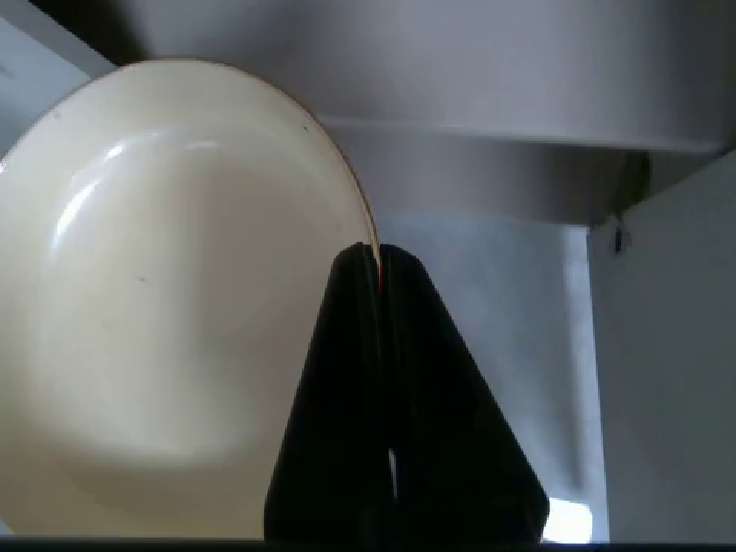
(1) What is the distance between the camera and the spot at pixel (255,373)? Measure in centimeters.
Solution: 16.1 centimeters
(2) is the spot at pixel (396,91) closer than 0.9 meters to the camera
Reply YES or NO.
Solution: YES
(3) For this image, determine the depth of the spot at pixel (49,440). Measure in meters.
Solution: 0.158 meters
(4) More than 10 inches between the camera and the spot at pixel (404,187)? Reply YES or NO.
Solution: YES
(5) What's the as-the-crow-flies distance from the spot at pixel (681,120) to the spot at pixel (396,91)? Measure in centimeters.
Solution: 18.2 centimeters
